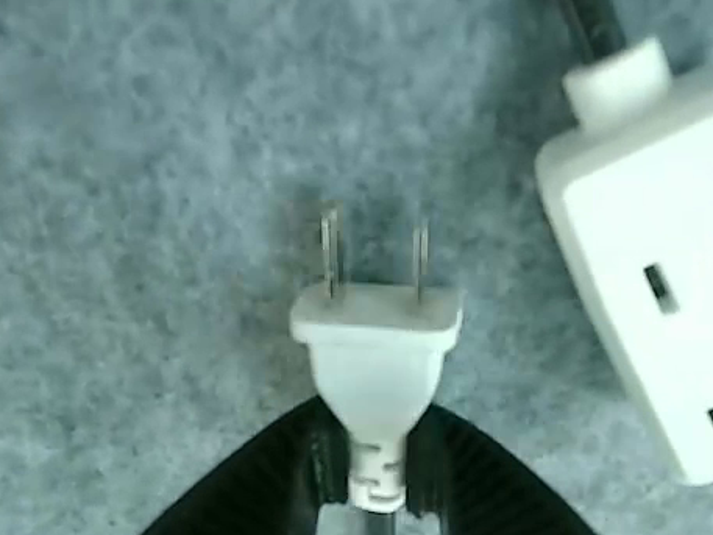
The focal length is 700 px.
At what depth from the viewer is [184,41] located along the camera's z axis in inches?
3.77

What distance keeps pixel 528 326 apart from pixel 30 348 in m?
0.082

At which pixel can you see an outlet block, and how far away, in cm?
(712, 275), 8.8 cm

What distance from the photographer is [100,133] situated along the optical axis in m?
0.103

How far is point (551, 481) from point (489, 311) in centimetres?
3.7

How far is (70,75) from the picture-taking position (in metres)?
0.100

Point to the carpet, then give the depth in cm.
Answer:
(83, 133), 10.4 cm

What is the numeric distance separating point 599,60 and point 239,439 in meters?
0.086

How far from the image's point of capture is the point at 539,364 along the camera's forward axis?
111 mm

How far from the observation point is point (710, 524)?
0.392ft

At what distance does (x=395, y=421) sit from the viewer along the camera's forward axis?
108mm

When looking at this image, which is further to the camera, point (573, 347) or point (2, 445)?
point (2, 445)

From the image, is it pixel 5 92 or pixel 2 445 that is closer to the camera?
pixel 5 92

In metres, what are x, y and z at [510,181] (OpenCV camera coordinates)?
(0.022, -0.012, 0.098)

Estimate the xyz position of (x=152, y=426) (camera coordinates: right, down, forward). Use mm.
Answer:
(-36, 28, 127)

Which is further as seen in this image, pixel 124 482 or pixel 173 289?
pixel 124 482

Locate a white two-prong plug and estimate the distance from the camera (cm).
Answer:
[373,347], 10.4 cm

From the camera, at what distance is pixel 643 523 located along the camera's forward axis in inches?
4.80

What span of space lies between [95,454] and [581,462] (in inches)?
3.41

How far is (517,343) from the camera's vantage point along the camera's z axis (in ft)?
0.361
